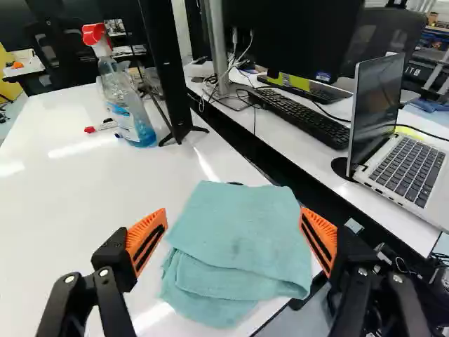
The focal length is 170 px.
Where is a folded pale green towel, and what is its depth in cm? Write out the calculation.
Location: (236, 246)
Endpoints: (169, 251), (311, 261)
Apparent span = √((311 - 169)² + (261 - 251)²) = 142 px
Actual span ≈ 21.2 cm
Distance from the camera = focal length · actual span / apparent span = 170 · 21.2 / 142 = 25.4 cm
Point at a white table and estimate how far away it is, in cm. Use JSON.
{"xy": [64, 210], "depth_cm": 32.5}
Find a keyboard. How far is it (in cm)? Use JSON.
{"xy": [302, 116], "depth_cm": 53.2}
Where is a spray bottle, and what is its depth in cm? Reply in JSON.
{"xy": [124, 98], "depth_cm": 40.2}
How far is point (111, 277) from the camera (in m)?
0.10
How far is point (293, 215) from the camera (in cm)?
28.0
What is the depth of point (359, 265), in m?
0.10
